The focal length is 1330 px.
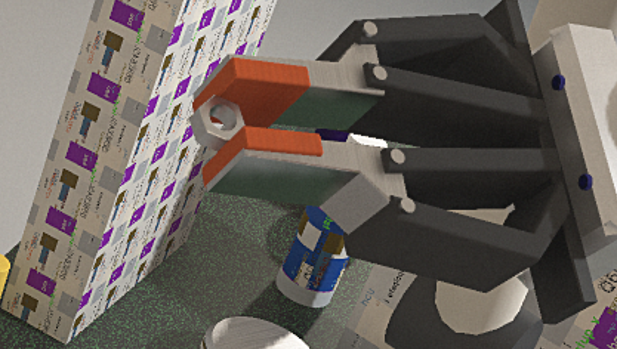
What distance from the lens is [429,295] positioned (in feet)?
2.362

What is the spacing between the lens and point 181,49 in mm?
831

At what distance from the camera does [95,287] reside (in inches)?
35.45

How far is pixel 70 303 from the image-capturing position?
88.6 cm

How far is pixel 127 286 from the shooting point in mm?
977

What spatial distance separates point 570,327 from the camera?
903mm

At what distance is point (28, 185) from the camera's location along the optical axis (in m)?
2.680
